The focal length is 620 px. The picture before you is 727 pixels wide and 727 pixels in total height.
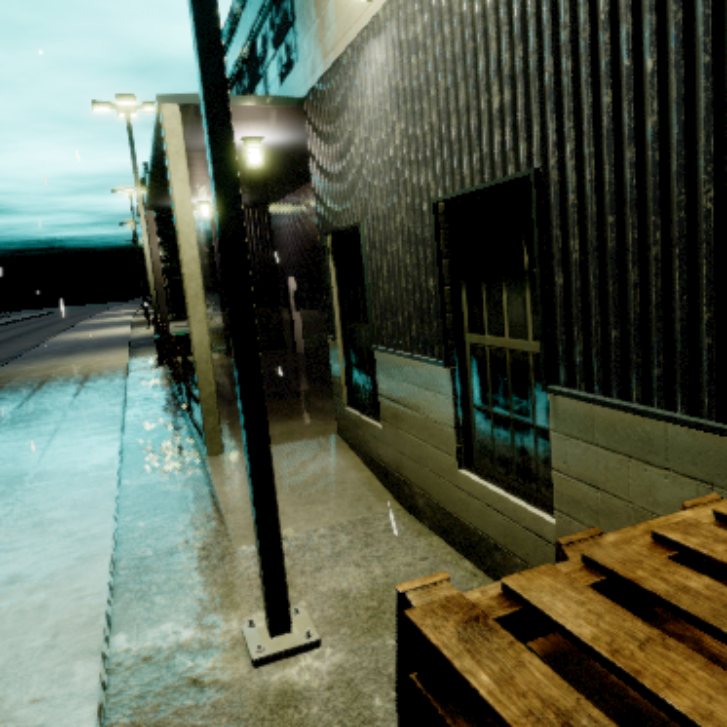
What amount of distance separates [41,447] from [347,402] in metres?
6.08

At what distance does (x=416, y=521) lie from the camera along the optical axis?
7.04m

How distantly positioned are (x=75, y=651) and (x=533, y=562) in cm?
354

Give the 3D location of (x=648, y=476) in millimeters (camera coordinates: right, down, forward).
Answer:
(1671, 662, 3572)

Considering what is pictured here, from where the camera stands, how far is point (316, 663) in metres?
4.65

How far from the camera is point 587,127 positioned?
12.0 ft

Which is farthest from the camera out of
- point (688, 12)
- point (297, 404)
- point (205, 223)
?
point (205, 223)

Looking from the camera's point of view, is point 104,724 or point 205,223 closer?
point 104,724

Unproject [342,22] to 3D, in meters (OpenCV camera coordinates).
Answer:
(-0.23, -3.92, 7.19)

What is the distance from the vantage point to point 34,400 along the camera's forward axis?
1701 centimetres

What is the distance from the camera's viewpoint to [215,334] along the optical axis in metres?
24.0

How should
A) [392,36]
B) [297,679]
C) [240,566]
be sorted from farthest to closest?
[240,566]
[392,36]
[297,679]

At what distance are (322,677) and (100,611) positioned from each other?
2.09 metres

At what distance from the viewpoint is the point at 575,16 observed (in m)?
3.62

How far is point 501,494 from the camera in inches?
205

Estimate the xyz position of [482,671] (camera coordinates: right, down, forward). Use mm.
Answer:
(270, 690, 1387)

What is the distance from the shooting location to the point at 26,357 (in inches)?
1194

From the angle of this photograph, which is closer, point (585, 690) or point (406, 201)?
point (585, 690)

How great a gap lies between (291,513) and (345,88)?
5069mm

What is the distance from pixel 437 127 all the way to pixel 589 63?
197 cm

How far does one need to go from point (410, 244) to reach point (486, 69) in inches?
78.5

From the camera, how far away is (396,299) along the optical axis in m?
6.78
